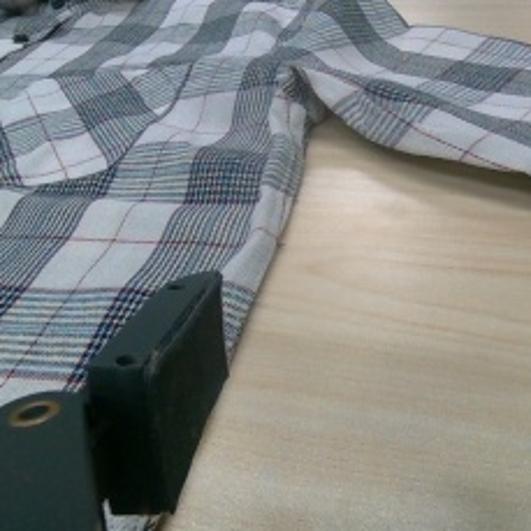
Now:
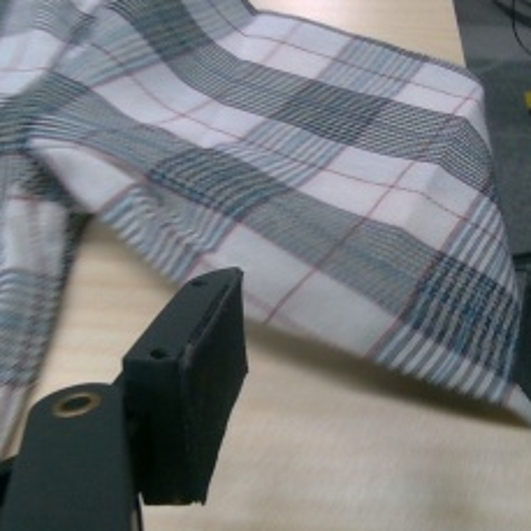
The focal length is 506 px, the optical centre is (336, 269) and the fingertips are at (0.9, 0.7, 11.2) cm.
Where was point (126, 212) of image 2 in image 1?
[353, 106]
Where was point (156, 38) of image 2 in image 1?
[349, 29]
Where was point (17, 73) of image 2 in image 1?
[252, 51]
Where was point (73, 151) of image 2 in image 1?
[315, 72]
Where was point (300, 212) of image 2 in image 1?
[473, 111]
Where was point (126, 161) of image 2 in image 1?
[350, 79]
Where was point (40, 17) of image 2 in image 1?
[258, 24]
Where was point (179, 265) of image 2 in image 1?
[396, 129]
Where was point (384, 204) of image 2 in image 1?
out of view
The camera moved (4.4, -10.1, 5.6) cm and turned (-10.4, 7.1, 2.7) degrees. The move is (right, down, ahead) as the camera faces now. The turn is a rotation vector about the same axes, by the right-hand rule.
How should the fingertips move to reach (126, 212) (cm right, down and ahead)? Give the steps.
Match in image 1: (353, 106)
Lens distortion: small
Corrected for the turn = (353, 106) rotated by (10.4, -7.1, -2.7) degrees = (278, -3)
Shift in y = -3 - 212 = -215 px
Pixels from centre = -3 - 269 = -272 px
Depth = (focal length · move down - pixels from centre · move ahead) / shift = (506 · (-10.1) - (-272) · 5.6) / (-215) = (-5110.6 - (-1523.2)) / (-215) = -3587.4 / (-215) = 16.7 cm
Right of the camera = (x - centre x) · depth / focal length = (126 - 336) · 16.7 / 506 = -6.9 cm
Down from the camera = (y - centre y) · depth / focal length = (212 - 269) · 16.7 / 506 = -1.9 cm
From the fingertips = (right, down, depth) - fingertips = (-6.9, -1.9, 16.7) - (0.9, 0.7, 11.2) = (-7.8, -2.6, 5.5) cm
Between the fingers? no
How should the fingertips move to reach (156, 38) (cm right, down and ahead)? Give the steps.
Match in image 1: (349, 29)
Lens distortion: small
Corrected for the turn = (349, 29) rotated by (10.4, -7.1, -2.7) degrees = (269, -97)
Shift in y = -97 - 38 = -135 px
Pixels from centre = -97 - 269 = -366 px
Depth = (focal length · move down - pixels from centre · move ahead) / shift = (506 · (-10.1) - (-366) · 5.6) / (-135) = (-5110.6 - (-2049.6)) / (-135) = -3061 / (-135) = 22.7 cm
Right of the camera = (x - centre x) · depth / focal length = (156 - 336) · 22.7 / 506 = -8.1 cm
Down from the camera = (y - centre y) · depth / focal length = (38 - 269) · 22.7 / 506 = -10.4 cm
From the fingertips = (right, down, depth) - fingertips = (-8.1, -10.4, 22.7) - (0.9, 0.7, 11.2) = (-9.0, -11.1, 11.5) cm
Between the fingers? no
